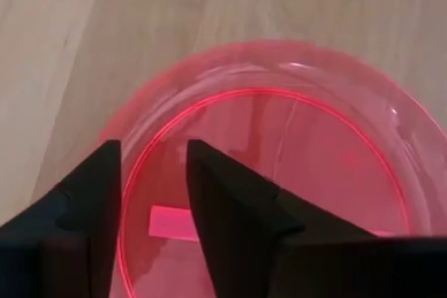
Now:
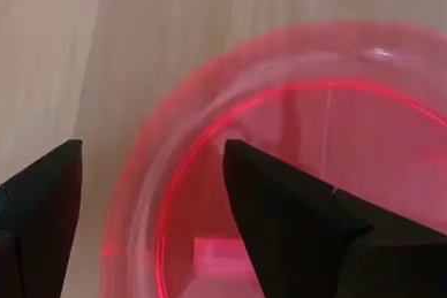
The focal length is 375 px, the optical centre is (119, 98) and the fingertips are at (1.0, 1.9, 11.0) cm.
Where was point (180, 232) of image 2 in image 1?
[140, 203]
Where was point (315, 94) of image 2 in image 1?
[260, 99]
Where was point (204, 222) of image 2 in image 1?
[161, 194]
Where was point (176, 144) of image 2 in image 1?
[144, 128]
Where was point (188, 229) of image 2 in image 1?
[148, 199]
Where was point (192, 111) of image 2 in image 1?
[160, 102]
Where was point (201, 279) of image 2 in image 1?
[153, 243]
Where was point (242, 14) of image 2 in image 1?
[208, 27]
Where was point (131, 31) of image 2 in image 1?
[116, 33]
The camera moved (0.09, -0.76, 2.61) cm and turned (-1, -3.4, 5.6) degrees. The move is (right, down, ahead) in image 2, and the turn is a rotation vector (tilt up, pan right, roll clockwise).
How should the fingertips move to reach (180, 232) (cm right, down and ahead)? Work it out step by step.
Match in image 1: (140, 203)
Lens distortion: small
With the camera's turn undone = (140, 203) rotated by (1, 3.4, -5.6) degrees = (172, 193)
Disparity in y = 193 − 232 = -39 px
Pixels from centre = 193 − 98 = 95 px
Depth = (focal length × move down − pixels from centre × move ahead) / disparity = (375 × (-0.76) − 95 × 2.61) / (-39) = (-285 − 247.95) / (-39) = -532.95 / (-39) = 13.7 cm
Right of the camera = (x − centre x) × depth / focal length = (180 − 119) × 13.7 / 375 = 2.2 cm
Down from the camera = (y − centre y) × depth / focal length = (232 − 98) × 13.7 / 375 = 4.9 cm
Offset = (right, down, depth) − fingertips = (2.2, 4.9, 13.7) − (1.0, 1.9, 11.0) = (1.2, 3.0, 2.7) cm
Would closing now pinch that exact spot? no
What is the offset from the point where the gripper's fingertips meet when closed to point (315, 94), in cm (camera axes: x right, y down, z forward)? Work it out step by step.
Match in image 1: (260, 99)
Lens distortion: small
With the camera's turn undone = (260, 99) rotated by (1, 3.4, -5.6) degrees = (285, 77)
Disparity in x = 285 − 315 = -30 px
Pixels from centre = 285 − 119 = 166 px
Depth = (focal length × move right − pixels from centre × move ahead) / disparity = (375 × 0.09 − 166 × 2.61) / (-30) = (33.75 − 433.26) / (-30) = -399.51 / (-30) = 13.3 cm
Right of the camera = (x − centre x) × depth / focal length = (315 − 119) × 13.3 / 375 = 7.0 cm
Down from the camera = (y − centre y) × depth / focal length = (94 − 98) × 13.3 / 375 = -0.1 cm
Offset = (right, down, depth) − fingertips = (7.0, -0.1, 13.3) − (1.0, 1.9, 11.0) = (6.0, -2.0, 2.3) cm
Would closing now pinch that exact spot? no
